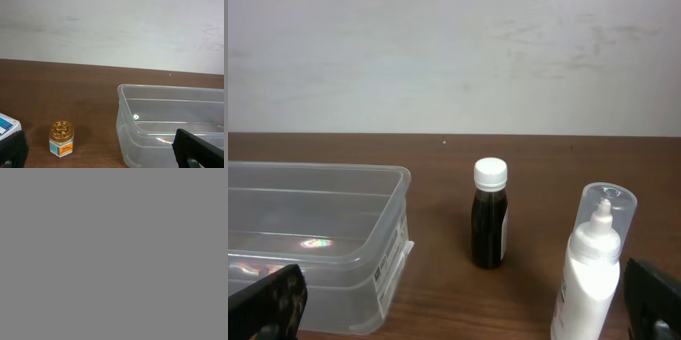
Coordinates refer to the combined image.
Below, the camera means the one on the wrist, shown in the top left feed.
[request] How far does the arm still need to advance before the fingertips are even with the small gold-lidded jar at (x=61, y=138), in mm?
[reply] 105 mm
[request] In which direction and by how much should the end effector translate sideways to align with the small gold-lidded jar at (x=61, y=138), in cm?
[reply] 6.4 cm left
